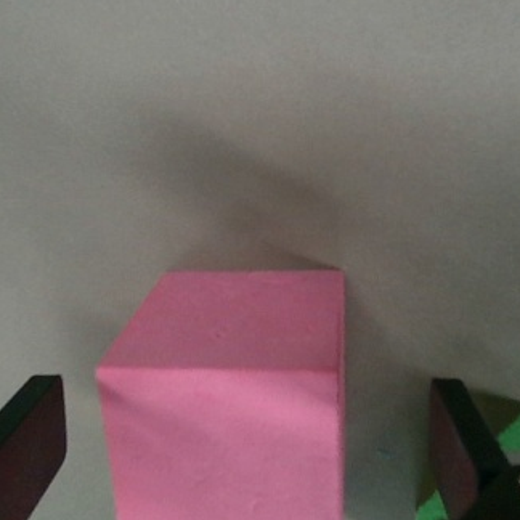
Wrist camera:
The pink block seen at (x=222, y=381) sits 14.2 centimeters from the camera.
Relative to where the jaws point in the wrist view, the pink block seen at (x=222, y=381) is 1.9 centimeters up.
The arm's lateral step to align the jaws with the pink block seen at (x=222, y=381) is 0.4 centimeters left.
